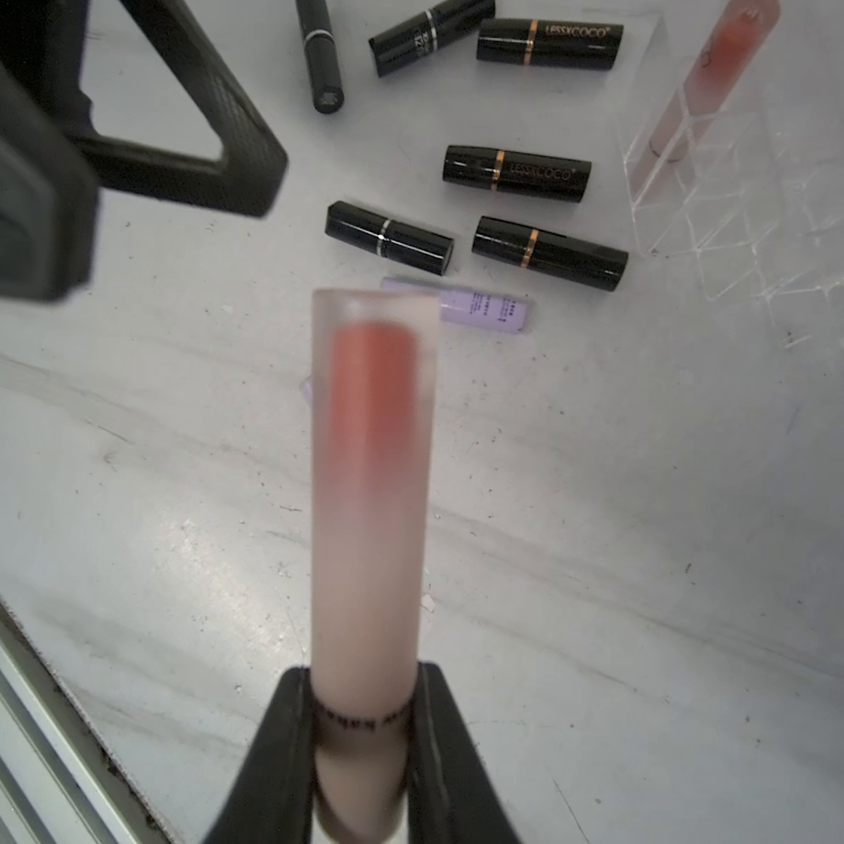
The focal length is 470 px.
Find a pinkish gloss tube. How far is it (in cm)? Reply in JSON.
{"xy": [372, 329], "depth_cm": 6.6}
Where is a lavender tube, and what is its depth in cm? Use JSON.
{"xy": [475, 309], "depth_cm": 25.5}
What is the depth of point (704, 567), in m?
0.23
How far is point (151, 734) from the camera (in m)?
0.27
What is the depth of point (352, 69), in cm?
30.9
